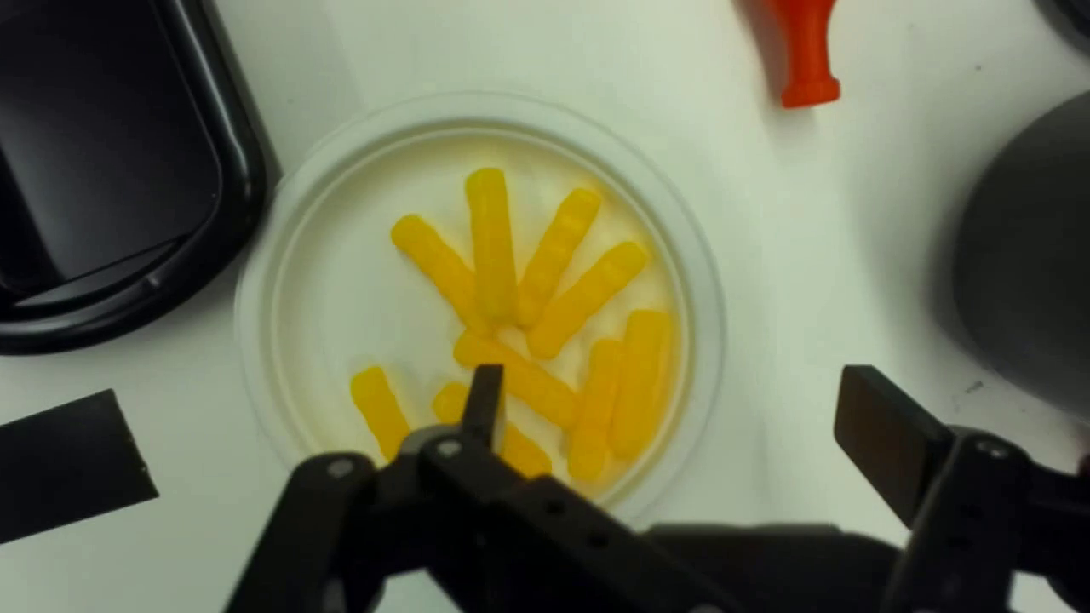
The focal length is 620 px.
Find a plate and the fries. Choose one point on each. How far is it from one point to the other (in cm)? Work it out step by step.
Plate: pixel (332, 290), depth ≈ 23.8 cm
Fries: pixel (493, 248), depth ≈ 22.0 cm
Difference in the image plane ≈ 6.4 cm
Depth difference = 23.8 − 22.0 = 1.8 cm
Distance = √(difference in the image plane² + depth difference²) = √(6.4² + 1.8²) = 6.6 cm
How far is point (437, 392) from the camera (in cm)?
24.3
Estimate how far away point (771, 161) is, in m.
0.216
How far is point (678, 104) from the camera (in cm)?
21.5
